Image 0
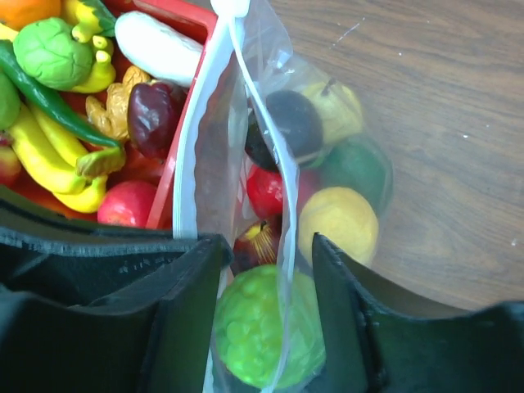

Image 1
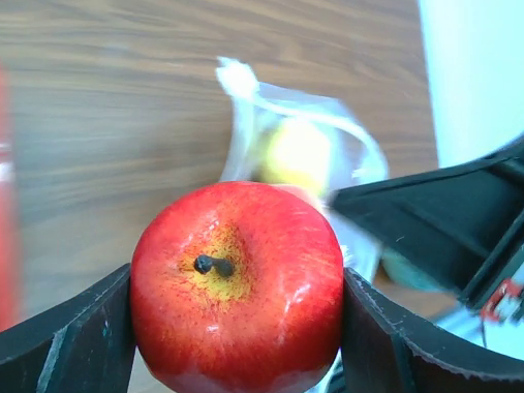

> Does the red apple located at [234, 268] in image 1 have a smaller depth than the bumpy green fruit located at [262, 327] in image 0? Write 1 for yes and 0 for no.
1
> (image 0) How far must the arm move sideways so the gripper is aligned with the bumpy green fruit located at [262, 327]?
Left: 0.2 centimetres.
